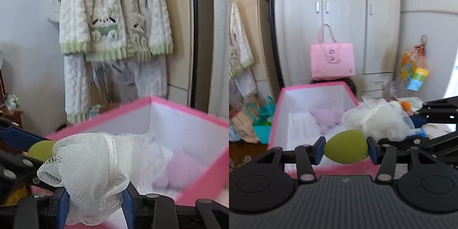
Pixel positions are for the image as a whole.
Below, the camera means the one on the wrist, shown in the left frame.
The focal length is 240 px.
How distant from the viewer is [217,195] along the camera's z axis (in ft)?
1.21

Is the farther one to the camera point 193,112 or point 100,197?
point 193,112

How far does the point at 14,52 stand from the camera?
1395mm

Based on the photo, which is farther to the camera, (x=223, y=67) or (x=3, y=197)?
(x=223, y=67)

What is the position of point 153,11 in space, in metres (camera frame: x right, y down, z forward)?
(0.196, -0.497, 1.080)

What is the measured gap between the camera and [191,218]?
85 mm

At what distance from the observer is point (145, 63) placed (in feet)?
4.17

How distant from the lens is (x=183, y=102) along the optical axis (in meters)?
1.31

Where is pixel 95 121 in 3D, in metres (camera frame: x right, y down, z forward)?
(-0.032, 0.012, 0.399)

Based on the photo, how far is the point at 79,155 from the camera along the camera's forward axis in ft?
0.44

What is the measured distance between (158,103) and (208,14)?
0.96 metres

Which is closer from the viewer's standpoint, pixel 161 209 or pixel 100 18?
pixel 161 209

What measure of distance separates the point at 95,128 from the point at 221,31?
2.679 ft

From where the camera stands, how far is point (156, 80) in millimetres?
1304

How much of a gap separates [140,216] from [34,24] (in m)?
1.55

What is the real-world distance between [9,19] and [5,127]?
137.2 centimetres

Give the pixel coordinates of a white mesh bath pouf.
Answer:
(102, 165)

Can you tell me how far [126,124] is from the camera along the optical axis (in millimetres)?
458
